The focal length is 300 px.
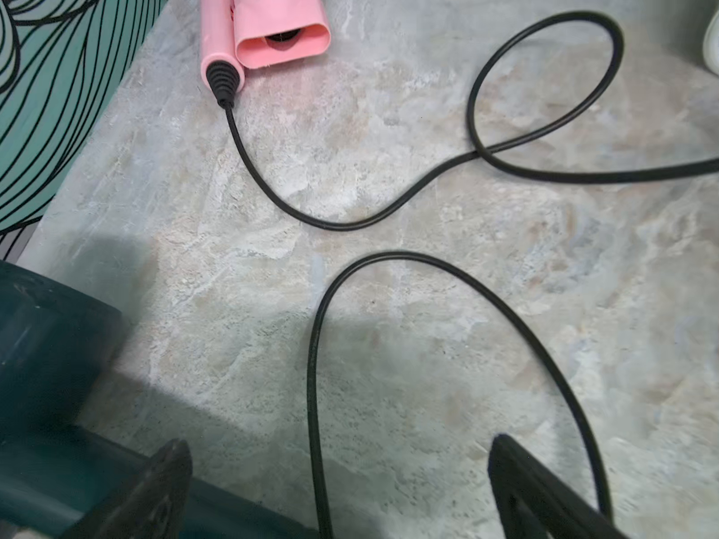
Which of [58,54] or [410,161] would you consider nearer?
[410,161]

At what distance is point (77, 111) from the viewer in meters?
0.27

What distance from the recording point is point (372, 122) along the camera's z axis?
232mm

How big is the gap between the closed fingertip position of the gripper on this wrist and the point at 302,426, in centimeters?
6.8

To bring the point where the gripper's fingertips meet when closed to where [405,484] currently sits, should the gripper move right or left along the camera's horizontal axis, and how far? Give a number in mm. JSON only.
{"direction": "right", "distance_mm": 28}

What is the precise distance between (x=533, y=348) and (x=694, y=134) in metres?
0.18

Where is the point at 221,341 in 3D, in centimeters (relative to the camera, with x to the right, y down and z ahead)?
(-8.1, 4.0, 17.1)

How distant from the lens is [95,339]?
0.14 meters

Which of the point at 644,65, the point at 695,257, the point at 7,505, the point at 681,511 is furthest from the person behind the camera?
the point at 644,65

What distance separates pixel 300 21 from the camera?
21.5 centimetres

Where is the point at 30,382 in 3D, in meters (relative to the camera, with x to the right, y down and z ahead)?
(-0.143, 0.046, 0.120)

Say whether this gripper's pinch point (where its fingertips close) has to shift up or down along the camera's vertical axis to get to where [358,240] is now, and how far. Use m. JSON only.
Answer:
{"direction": "up", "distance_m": 0.069}

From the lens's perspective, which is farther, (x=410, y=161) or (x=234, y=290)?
(x=410, y=161)

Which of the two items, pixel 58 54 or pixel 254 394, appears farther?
pixel 58 54

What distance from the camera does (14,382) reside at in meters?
0.12

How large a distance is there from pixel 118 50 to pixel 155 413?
0.35 metres

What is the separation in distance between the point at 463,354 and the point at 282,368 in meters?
0.10

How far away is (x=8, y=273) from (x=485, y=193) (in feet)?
0.84

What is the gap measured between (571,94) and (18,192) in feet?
1.44

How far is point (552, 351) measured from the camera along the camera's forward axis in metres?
0.16

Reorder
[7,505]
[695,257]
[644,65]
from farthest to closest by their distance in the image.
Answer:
[644,65]
[695,257]
[7,505]

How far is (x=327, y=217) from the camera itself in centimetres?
20.1

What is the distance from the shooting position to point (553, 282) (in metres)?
0.18

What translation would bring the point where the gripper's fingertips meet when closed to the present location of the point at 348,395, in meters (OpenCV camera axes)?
(0.001, 0.010, 0.064)

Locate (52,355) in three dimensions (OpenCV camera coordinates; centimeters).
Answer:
(-14.0, 3.7, 12.7)

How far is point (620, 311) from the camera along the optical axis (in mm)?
171

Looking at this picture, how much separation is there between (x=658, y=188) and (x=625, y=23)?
0.15 meters
